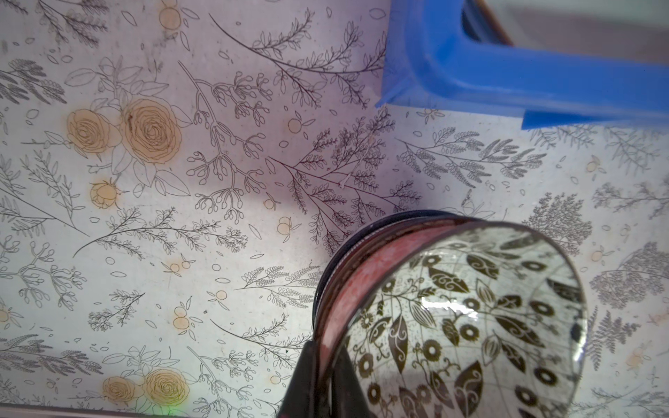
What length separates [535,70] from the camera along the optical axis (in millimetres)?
68

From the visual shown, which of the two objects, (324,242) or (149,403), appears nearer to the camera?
(324,242)

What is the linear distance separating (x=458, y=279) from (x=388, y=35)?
0.14 meters

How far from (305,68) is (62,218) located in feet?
0.66

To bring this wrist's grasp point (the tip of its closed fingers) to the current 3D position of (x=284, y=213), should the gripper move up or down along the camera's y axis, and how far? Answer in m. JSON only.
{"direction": "up", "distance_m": 0.055}

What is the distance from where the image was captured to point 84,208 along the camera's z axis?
169 mm

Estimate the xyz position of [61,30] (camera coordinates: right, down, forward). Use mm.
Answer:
(-161, -109, 144)

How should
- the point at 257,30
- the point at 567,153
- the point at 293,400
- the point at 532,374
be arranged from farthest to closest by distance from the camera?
the point at 567,153 → the point at 257,30 → the point at 532,374 → the point at 293,400

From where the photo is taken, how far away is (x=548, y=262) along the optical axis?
0.09 meters

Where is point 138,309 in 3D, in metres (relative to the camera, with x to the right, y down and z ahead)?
(-0.151, 0.068, 0.190)

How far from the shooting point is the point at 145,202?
0.17 metres

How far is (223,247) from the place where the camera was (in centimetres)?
18.0

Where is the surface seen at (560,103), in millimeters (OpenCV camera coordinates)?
(72, -33, 72)

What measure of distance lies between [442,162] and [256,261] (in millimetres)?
157

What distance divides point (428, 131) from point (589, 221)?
0.15 m

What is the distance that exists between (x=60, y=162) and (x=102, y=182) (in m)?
0.03

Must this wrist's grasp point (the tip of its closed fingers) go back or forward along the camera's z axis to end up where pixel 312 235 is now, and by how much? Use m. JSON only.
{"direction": "forward", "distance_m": 0.087}

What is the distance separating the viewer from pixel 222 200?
0.565 feet

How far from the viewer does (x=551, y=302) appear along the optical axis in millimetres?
101

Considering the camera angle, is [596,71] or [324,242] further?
[324,242]

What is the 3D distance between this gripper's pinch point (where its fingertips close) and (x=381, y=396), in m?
0.06

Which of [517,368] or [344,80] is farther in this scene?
[344,80]

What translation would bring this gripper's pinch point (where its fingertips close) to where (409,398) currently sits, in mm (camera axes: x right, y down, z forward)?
(48, 42, 36)

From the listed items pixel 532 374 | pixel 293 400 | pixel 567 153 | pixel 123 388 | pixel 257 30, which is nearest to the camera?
pixel 293 400

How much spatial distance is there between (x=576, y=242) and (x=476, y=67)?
0.21 m

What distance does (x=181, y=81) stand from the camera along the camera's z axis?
0.15 meters

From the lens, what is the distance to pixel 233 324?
0.20m
